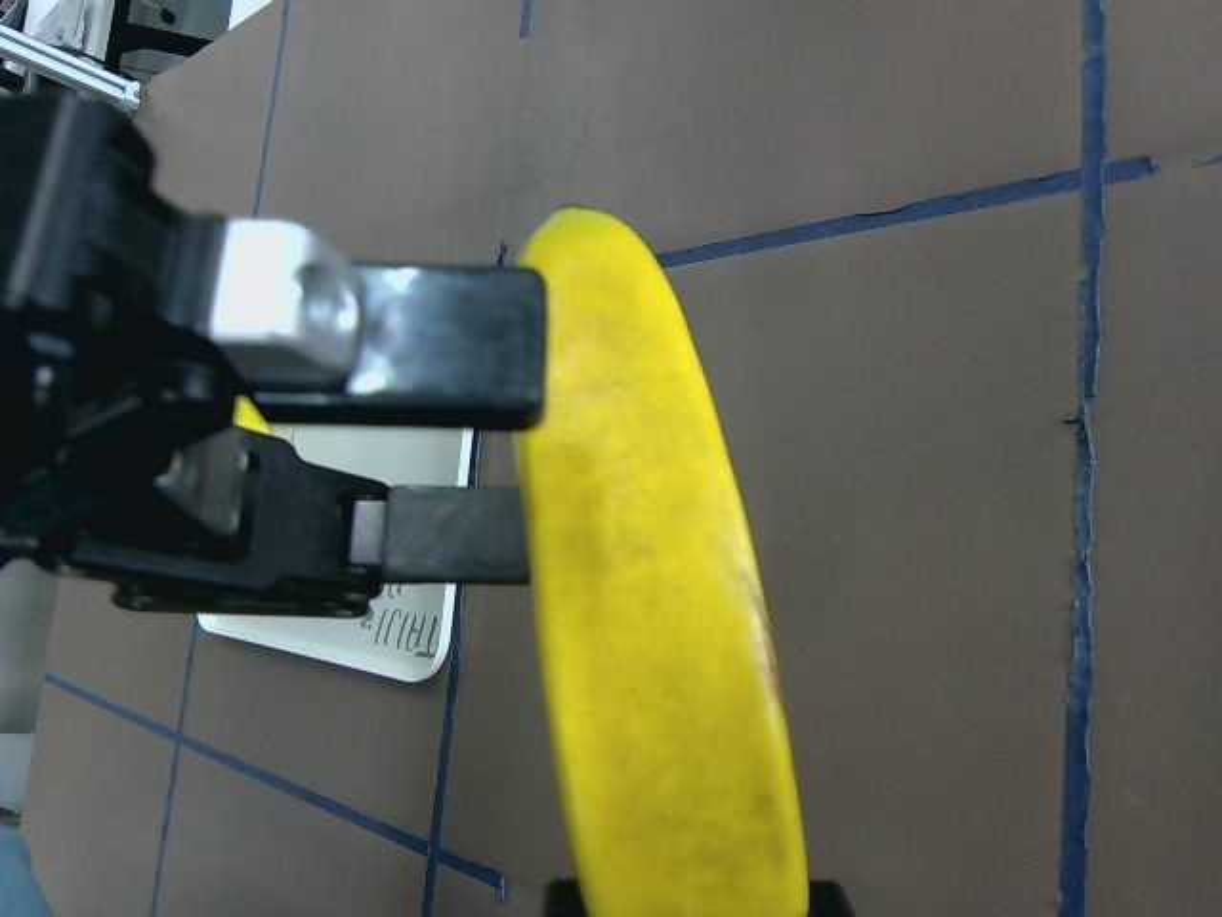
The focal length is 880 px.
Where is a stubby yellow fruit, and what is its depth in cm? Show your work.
Position in the image: (655, 640)
Edges: (533, 585), (752, 551)
Size in the image = sqrt((752 - 533)^2 + (585 - 551)^2) = 222 px
Real size ≈ 3.4 cm
Distance = focal length * real size / size in the image = 880 * 3.4 / 222 = 13.5 cm
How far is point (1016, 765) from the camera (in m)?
0.381
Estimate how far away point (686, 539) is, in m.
0.133
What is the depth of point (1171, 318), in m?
0.369
